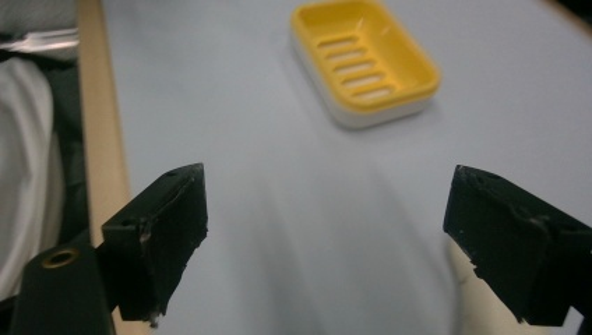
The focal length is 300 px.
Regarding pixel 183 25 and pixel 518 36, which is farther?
pixel 518 36

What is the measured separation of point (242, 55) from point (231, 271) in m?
0.200

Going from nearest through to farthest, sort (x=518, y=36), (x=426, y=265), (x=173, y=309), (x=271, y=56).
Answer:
(x=173, y=309) < (x=426, y=265) < (x=271, y=56) < (x=518, y=36)

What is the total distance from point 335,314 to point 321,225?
5.7 centimetres

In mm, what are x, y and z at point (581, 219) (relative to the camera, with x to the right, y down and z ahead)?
(222, 41, 234)

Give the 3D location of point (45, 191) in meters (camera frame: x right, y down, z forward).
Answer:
(-0.204, 0.020, 0.246)

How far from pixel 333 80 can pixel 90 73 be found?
21.1 centimetres

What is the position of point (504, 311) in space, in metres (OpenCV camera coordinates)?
(0.135, 0.094, 0.195)

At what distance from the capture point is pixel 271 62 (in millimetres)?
290

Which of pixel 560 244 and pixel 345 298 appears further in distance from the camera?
pixel 345 298

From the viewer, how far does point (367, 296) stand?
192mm

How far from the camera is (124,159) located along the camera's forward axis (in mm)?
224

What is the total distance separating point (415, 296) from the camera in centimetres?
19.5

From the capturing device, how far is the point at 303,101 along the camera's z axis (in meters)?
0.269

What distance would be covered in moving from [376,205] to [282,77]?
14.4 cm

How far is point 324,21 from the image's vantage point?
292 mm

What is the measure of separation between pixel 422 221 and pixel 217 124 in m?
0.175

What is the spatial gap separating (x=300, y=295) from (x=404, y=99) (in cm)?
16.2

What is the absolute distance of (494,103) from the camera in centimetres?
28.9

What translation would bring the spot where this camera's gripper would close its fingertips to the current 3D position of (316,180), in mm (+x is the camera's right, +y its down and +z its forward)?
(7, 4, 118)

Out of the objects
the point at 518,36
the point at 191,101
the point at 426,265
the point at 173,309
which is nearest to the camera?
the point at 173,309

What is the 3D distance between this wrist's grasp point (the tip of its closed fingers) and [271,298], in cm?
10.8

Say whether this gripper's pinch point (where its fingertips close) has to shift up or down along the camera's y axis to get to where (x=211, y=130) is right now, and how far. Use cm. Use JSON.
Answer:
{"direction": "up", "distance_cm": 3.6}

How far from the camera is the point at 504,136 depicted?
27.0 cm

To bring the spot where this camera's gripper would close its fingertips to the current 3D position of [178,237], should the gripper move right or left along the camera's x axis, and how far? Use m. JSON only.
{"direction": "left", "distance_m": 0.038}

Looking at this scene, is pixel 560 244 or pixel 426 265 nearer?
pixel 560 244

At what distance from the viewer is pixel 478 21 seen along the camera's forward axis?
1.168 ft
